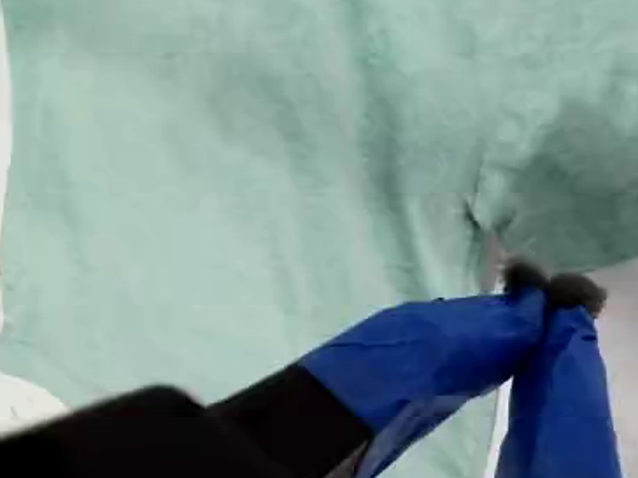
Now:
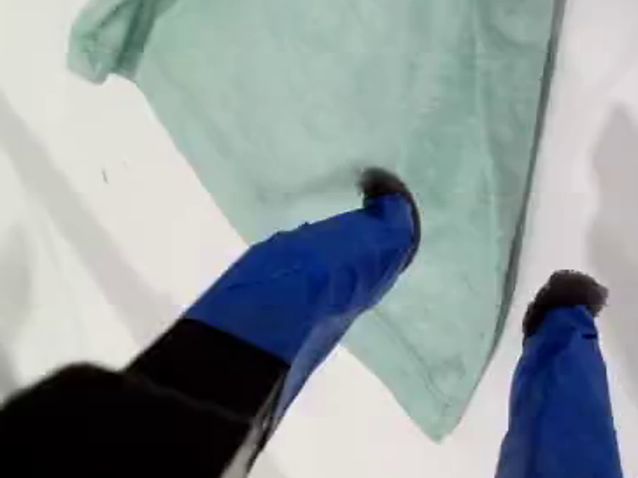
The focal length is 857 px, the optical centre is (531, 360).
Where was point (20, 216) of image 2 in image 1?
out of view
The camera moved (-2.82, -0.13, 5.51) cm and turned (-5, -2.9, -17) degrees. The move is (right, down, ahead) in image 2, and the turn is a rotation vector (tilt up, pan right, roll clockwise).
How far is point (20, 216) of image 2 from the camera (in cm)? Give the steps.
Same point in image 1: out of view, so can't triangulate
Estimated depth ~ 46.3 cm
